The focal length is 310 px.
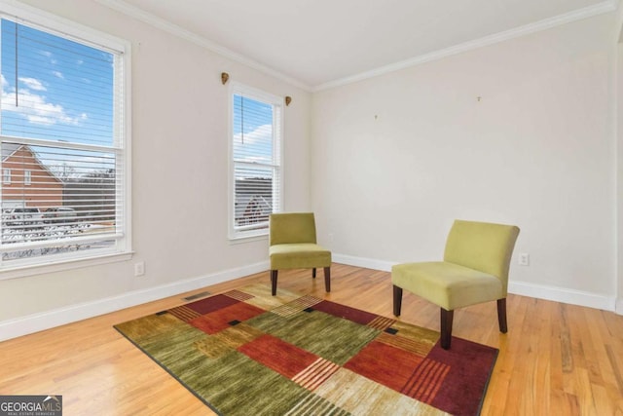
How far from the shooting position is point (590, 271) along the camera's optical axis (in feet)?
9.35

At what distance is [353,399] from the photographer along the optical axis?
1582 mm

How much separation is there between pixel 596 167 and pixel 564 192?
0.32 metres

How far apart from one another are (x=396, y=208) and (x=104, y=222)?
3225mm

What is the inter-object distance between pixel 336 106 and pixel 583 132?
2.89 meters

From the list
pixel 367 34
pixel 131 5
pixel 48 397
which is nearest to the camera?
pixel 48 397

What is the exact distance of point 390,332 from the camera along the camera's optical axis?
2348 millimetres

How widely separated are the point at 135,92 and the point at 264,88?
167 centimetres

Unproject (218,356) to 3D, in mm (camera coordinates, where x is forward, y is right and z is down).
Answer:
(1999, -604, 961)

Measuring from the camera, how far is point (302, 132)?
4.75 meters

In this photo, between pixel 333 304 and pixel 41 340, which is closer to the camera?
pixel 41 340

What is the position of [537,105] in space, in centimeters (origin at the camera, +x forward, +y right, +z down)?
(304, 223, -101)

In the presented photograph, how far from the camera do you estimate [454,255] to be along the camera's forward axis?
2730mm

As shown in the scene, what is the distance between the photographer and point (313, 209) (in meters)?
4.88

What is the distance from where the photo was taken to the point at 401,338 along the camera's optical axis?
2.25 m

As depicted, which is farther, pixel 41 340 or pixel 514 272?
pixel 514 272

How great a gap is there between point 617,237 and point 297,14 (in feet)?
11.4

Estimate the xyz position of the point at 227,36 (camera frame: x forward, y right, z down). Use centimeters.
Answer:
(328, -90, -182)

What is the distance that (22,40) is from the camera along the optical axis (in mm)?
2232

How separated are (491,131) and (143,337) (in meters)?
3.76

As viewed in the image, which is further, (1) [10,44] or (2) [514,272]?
(2) [514,272]

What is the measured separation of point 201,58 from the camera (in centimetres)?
334

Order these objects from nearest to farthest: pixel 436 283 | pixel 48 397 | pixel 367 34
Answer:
pixel 48 397, pixel 436 283, pixel 367 34
